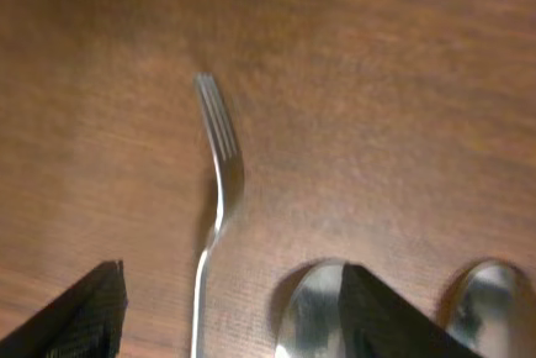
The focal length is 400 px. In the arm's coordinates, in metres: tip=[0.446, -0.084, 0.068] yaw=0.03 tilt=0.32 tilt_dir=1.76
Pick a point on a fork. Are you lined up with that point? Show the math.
Fork: at (227, 156)
Going straight down, the gripper lands at: (238, 195)
Offset right in the image ≈ -0.004 m
Offset up in the image ≈ 0.017 m
Image right, in the arm's axes = (cos(yaw), sin(yaw)) = (cos(0.03), sin(0.03)) = (1.000, 0.030)
Image up, in the arm's axes = (-sin(yaw), cos(yaw)) = (-0.030, 1.000)
Move = offset right × image right + offset up × image up = -0.004 × (1.000, 0.030) + 0.017 × (-0.030, 1.000) = (-0.005, 0.017) m
New position = tip + move = (0.446, -0.084) + (-0.005, 0.017) = (0.441, -0.067) m
Length of the move = √((-0.005)² + 0.017²) = 0.018 m
Lined up (within 0.02 m)? 0.018 < 0.02, so yes
